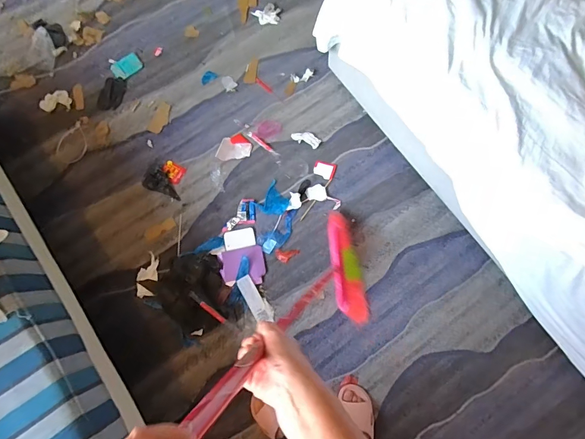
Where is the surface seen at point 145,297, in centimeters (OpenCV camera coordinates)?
(-46.2, 24.6, 117.1)

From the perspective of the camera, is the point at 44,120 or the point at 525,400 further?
the point at 44,120

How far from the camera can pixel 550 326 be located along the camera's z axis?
95.2 centimetres

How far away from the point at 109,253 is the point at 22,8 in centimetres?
104.1

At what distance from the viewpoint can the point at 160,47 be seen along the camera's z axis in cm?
139.1

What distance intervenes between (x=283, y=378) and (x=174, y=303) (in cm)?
84.0

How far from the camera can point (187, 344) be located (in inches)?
44.97

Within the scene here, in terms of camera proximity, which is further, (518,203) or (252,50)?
(252,50)

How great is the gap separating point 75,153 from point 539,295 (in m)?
1.545

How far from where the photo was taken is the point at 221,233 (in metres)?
1.198

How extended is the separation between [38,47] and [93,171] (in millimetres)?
530

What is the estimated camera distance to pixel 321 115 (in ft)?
4.260

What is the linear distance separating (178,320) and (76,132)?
2.450ft

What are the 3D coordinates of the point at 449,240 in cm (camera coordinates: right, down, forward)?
(53.3, 6.9, 115.8)

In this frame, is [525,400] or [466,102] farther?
[525,400]

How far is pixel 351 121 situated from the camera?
1.282 metres

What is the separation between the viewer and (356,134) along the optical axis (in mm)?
1257

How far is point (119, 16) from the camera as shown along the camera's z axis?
1.411m

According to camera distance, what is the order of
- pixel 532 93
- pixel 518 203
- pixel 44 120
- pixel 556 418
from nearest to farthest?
1. pixel 532 93
2. pixel 518 203
3. pixel 556 418
4. pixel 44 120

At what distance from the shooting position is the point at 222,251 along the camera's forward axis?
117.8 cm

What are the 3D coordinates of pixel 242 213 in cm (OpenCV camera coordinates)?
(-16.2, -2.1, 121.1)

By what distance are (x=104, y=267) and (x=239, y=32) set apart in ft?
3.200

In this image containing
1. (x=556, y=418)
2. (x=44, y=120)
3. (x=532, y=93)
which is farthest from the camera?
(x=44, y=120)
